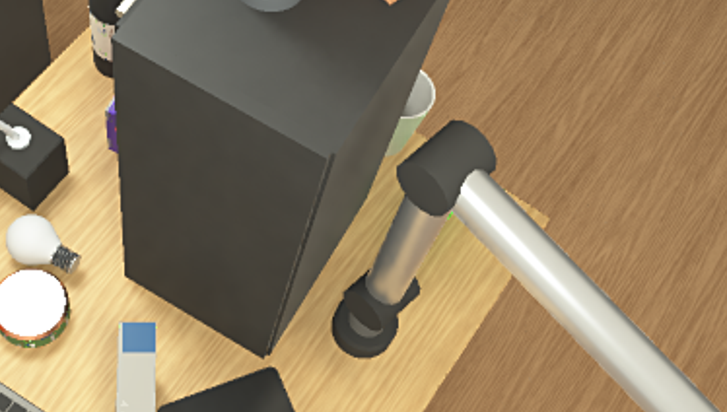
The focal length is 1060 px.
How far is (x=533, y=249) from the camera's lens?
2.787ft

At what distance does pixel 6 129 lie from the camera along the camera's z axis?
1127 mm

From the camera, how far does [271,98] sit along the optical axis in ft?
2.561

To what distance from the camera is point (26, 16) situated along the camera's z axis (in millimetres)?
1680

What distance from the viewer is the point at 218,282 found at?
1.068 metres

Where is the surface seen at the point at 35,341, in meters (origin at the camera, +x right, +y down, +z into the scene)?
(-0.357, 0.148, 1.121)

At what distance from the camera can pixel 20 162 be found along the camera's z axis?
1144mm

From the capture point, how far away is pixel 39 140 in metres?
1.160

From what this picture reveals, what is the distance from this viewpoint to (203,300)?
3.713 feet

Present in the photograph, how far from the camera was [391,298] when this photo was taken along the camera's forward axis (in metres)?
1.080
